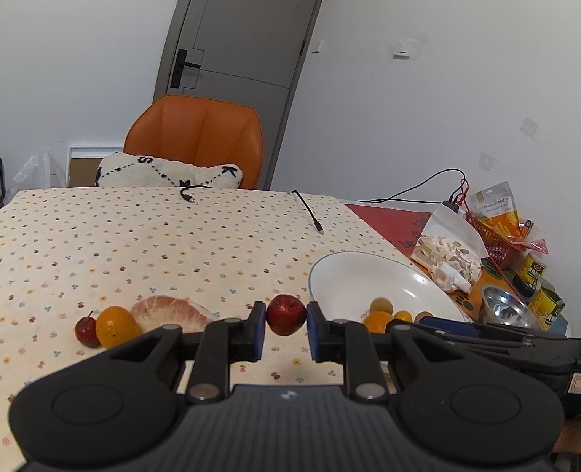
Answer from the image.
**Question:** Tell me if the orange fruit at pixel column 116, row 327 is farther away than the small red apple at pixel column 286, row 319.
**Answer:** yes

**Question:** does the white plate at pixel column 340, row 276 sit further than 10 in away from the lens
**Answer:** yes

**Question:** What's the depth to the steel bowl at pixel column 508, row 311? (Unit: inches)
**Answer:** Depth: 14 in.

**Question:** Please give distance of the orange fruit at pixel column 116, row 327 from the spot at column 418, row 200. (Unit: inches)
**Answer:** About 42 in.

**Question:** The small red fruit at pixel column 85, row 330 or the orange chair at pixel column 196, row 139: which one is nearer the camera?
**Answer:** Should be the small red fruit.

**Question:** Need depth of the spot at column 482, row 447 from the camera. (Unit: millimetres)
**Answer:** Somewhere near 34 mm.

